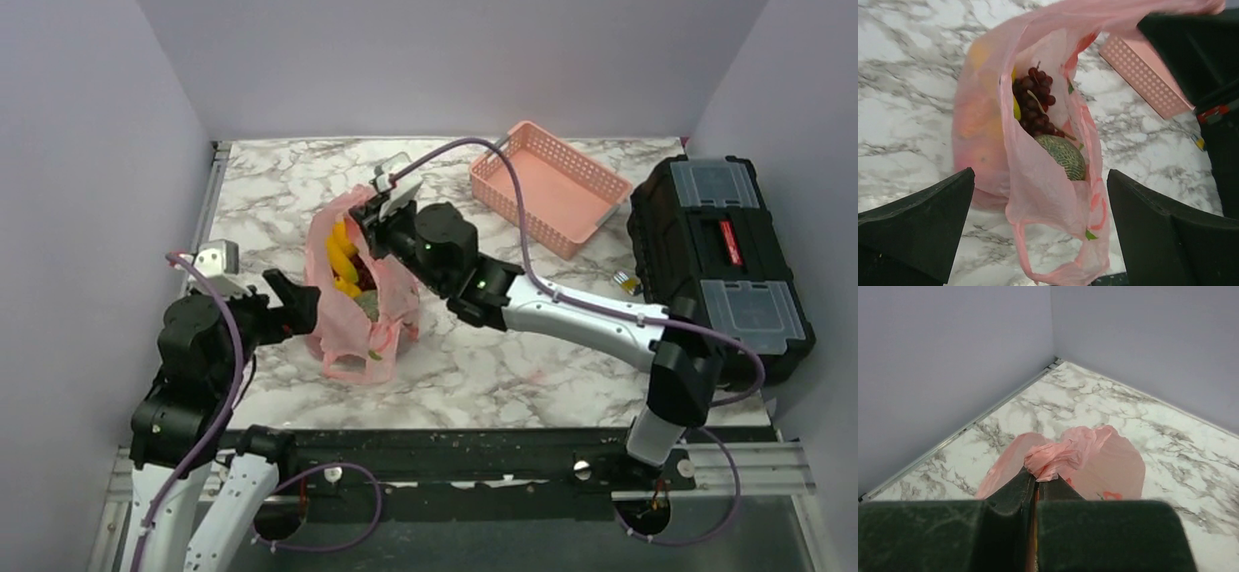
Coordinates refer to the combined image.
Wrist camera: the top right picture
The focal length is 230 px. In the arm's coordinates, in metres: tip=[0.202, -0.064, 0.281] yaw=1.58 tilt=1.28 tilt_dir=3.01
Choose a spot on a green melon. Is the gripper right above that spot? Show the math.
Green melon: pixel (1064, 155)
Going straight down, the gripper lands at: (978, 214)
Offset right in the picture: about 0.099 m
Offset up in the picture: about 0.076 m
Picture right, in the arm's axes = (cos(yaw), sin(yaw)) = (cos(1.58), sin(1.58)) = (-0.009, 1.000)
Picture up, in the arm's axes = (-sin(yaw), cos(yaw)) = (-1.000, -0.009)
Move = offset right * picture right + offset up * picture up = 0.099 * (-0.009, 1.000) + 0.076 * (-1.000, -0.009) = (-0.077, 0.098) m
Target = tip + move = (0.202, -0.064) + (-0.077, 0.098) = (0.125, 0.034) m
Length of the move = sqrt((-0.077)^2 + 0.098^2) = 0.125 m
Lined up (within 0.02 m)? 0.125 >= 0.02, so no
